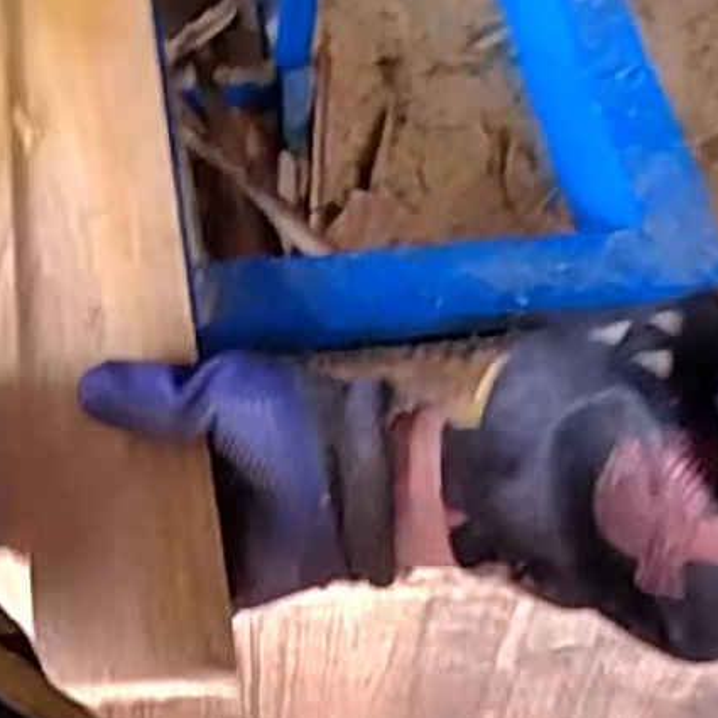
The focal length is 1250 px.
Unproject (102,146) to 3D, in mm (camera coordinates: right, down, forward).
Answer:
(-118, -98, 563)

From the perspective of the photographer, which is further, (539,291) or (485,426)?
(539,291)

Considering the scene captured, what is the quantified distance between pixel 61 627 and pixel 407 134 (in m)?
1.285

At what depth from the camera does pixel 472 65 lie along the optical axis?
1.746 m

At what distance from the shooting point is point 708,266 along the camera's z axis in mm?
602

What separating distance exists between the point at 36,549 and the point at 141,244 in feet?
0.487

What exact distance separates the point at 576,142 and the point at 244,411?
0.260 meters

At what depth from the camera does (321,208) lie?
5.017 feet

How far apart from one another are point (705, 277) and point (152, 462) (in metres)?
0.273

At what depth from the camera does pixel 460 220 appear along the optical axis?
162.5cm

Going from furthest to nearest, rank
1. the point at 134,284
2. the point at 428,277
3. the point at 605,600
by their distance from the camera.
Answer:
the point at 428,277, the point at 134,284, the point at 605,600

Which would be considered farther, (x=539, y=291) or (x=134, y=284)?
(x=539, y=291)

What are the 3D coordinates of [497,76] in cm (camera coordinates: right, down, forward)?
(18.2, -38.3, 174.2)

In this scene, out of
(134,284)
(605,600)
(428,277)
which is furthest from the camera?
(428,277)

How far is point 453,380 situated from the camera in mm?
580

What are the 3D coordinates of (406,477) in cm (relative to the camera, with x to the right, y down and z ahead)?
(1.5, 4.1, 44.8)

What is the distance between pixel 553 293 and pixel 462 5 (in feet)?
4.255

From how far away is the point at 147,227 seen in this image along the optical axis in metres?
0.542

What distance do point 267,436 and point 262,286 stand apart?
0.122m

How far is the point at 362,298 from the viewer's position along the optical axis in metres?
0.566

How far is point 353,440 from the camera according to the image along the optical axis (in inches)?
17.64

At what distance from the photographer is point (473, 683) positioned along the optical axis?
0.797 m

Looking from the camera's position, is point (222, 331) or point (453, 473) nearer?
point (453, 473)
